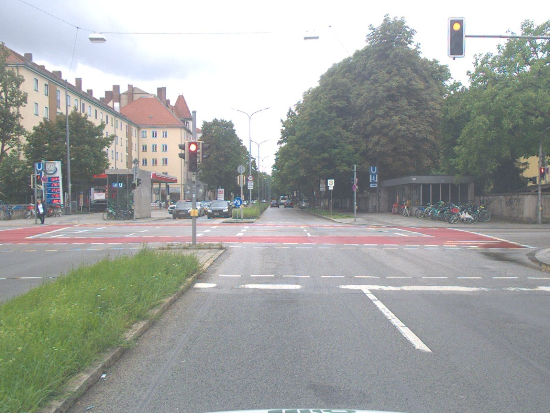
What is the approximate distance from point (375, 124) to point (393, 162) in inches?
157

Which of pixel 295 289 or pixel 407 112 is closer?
pixel 295 289

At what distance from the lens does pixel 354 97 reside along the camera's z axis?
188 ft

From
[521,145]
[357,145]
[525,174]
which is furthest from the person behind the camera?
[357,145]

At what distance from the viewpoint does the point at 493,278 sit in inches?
423

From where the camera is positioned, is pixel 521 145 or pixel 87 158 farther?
pixel 87 158

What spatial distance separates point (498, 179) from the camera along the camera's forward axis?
40.9 meters

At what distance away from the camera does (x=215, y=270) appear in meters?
11.7

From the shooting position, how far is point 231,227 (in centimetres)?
2989

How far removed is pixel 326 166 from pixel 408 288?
4840cm

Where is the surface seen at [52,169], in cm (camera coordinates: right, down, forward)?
(-1926, -305, 4820)

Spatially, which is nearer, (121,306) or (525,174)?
(121,306)

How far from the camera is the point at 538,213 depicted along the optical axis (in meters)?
33.7

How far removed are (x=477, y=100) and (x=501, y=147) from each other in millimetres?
3413

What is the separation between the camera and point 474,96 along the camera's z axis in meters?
35.6

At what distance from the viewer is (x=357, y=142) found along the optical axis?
5619 centimetres

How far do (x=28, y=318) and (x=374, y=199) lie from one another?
53407 mm

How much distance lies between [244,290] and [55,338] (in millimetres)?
4796

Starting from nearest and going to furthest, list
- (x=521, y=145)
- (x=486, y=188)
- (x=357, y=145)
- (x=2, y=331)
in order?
1. (x=2, y=331)
2. (x=521, y=145)
3. (x=486, y=188)
4. (x=357, y=145)

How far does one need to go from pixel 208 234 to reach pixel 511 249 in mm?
12668

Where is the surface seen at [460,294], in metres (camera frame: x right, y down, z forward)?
(3.05, 1.37, 9.09)

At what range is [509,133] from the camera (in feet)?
115

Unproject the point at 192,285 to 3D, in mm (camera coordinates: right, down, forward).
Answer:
(-1392, 1265, 9376)
